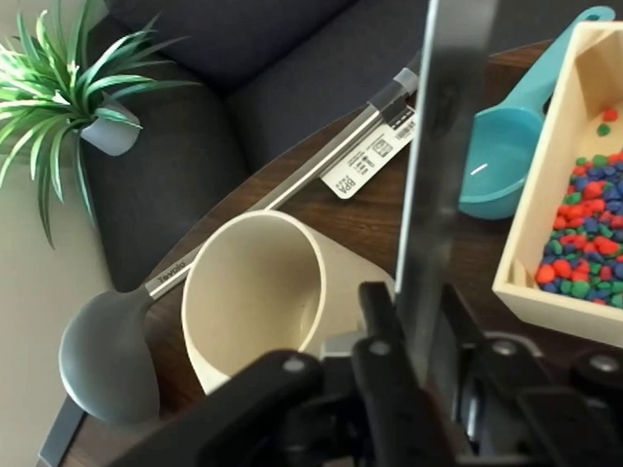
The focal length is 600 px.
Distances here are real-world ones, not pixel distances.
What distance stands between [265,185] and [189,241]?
0.073 metres

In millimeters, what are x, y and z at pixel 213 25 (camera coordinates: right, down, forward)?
(-201, -427, 1250)

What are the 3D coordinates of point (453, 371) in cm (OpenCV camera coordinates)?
(3.3, 3.2, 14.0)

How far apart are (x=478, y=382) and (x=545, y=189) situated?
7.19 inches

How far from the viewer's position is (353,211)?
0.388 meters

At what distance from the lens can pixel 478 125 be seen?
0.336 m

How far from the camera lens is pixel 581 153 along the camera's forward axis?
1.059ft

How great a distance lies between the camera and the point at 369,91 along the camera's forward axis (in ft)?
4.071

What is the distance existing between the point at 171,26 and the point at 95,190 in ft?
1.201

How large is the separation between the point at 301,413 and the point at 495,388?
1.45 inches

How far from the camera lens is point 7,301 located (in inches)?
36.20

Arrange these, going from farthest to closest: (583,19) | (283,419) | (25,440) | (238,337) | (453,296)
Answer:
(25,440) → (583,19) → (238,337) → (453,296) → (283,419)

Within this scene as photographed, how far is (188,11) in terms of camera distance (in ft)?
3.997

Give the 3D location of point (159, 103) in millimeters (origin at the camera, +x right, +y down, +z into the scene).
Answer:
(-310, -265, 1232)

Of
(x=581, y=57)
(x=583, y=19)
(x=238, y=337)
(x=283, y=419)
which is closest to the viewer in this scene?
(x=283, y=419)

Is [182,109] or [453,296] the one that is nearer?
[453,296]

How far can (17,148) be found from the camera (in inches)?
40.79

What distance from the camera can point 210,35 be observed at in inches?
49.69

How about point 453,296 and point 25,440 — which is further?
point 25,440

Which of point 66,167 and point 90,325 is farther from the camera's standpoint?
point 66,167

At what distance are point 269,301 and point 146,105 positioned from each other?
3.230 feet

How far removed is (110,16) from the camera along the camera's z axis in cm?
120.4

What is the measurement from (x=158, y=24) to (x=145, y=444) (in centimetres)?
124.4
